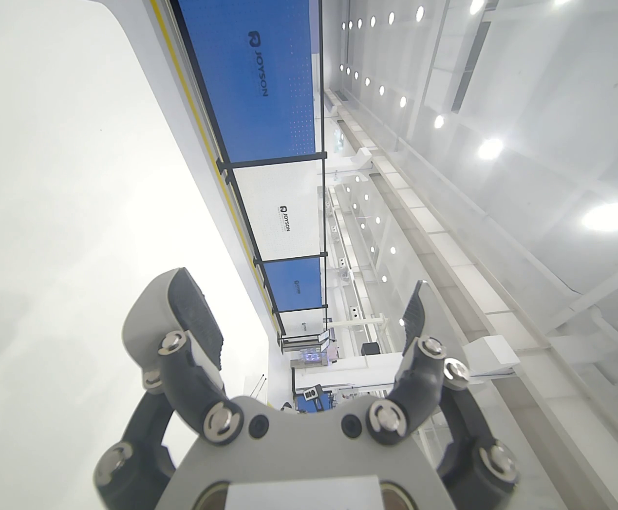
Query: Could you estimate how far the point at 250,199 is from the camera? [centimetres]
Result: 231.6 cm
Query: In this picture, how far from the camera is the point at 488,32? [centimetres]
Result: 284.1 cm
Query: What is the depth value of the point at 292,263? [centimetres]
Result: 302.2 cm
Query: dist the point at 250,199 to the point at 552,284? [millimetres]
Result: 3557 mm
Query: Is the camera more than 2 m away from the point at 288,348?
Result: yes
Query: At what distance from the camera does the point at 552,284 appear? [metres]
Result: 2.531 m
